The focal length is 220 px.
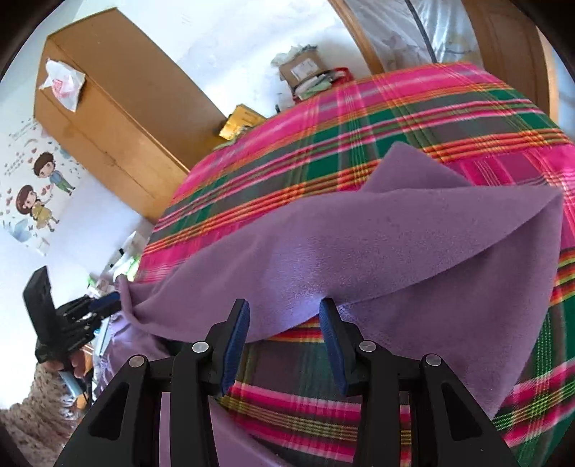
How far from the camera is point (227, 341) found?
0.081m

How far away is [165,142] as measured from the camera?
0.893m

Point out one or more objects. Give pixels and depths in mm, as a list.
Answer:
- purple cloth (359, 244): 114 mm
- wooden wardrobe (119, 119): 702 mm

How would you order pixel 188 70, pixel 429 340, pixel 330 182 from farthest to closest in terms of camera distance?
pixel 188 70, pixel 330 182, pixel 429 340

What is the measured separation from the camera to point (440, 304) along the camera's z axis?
0.321 ft

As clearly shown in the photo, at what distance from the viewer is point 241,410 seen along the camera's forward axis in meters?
0.128

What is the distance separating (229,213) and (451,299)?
262mm

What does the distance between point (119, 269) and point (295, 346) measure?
2.719ft

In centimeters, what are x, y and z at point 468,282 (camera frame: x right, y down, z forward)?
(10.2, 2.0, 9.3)

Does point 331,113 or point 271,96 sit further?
point 271,96

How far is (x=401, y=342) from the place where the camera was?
0.102 m

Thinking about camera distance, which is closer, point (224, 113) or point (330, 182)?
point (330, 182)

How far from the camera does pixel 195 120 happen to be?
3.457 ft

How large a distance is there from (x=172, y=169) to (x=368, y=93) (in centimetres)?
103.2

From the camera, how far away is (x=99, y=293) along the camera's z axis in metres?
0.955

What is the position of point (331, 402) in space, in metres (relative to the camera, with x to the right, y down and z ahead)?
(0.026, 0.089, 0.103)

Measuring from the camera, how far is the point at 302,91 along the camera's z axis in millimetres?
869

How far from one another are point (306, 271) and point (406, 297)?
0.199ft
